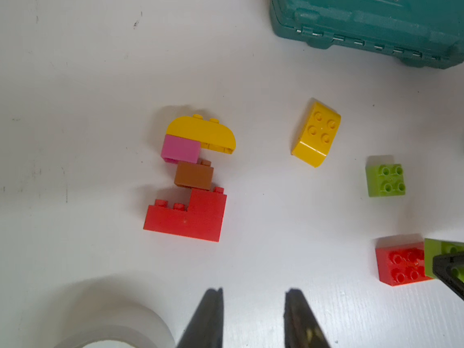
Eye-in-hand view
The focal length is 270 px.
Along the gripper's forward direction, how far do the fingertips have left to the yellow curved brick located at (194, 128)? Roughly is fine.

16cm.

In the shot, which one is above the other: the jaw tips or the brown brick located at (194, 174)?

The brown brick located at (194, 174).

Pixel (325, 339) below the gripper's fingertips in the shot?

Yes.

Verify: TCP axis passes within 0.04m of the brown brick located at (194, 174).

No.

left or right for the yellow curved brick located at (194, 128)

Left.

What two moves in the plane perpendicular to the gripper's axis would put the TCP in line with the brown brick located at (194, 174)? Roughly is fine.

Left: 5cm / down: 4cm.

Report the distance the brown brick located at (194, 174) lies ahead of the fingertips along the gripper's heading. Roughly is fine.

14cm.

